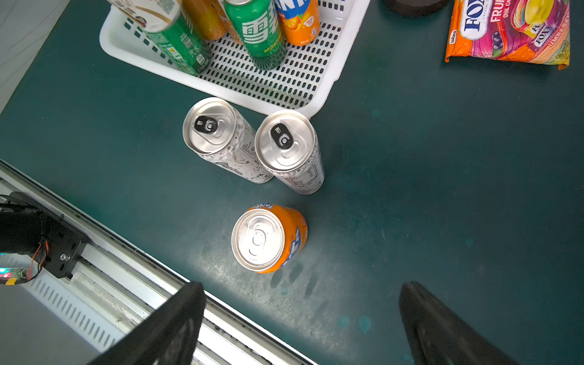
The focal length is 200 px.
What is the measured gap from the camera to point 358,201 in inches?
12.06

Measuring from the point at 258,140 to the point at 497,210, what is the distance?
0.329 metres

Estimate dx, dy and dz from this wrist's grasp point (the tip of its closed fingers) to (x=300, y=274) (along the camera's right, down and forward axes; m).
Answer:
(0.004, 0.079, 0.202)

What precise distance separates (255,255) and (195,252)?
18.4 cm

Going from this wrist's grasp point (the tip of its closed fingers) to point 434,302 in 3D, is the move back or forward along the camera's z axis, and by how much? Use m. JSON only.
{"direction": "back", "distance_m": 0.024}

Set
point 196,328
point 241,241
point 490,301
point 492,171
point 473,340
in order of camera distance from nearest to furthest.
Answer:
1. point 473,340
2. point 196,328
3. point 241,241
4. point 490,301
5. point 492,171

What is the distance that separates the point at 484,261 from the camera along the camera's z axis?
0.269 metres

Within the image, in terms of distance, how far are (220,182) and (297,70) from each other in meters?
0.225

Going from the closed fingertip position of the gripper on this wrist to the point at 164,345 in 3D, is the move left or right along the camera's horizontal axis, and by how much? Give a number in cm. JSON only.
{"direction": "left", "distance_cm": 4.6}

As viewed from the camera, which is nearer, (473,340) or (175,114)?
(473,340)

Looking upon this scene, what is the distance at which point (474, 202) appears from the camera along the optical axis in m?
0.284

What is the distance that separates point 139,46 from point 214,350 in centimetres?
44.9

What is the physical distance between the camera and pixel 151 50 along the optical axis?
0.345 meters

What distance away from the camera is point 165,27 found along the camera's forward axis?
29.0 cm

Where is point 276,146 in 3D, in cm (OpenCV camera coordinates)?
(-1.9, -2.7, 18.3)

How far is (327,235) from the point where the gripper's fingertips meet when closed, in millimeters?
214

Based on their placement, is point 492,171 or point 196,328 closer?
point 196,328

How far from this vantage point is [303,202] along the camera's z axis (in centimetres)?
31.7

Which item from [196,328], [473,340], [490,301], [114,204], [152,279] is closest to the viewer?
[473,340]

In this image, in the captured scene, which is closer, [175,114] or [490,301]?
[490,301]

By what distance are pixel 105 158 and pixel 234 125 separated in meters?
0.364

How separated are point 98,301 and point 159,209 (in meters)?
0.160

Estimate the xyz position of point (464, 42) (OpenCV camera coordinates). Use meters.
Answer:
(0.249, -0.190, 0.304)

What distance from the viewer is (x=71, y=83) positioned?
1.424ft

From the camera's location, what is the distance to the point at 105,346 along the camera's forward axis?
31.1cm

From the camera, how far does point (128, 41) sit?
315 mm

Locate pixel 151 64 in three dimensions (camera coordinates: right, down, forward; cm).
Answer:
(-19.3, -14.0, 26.8)
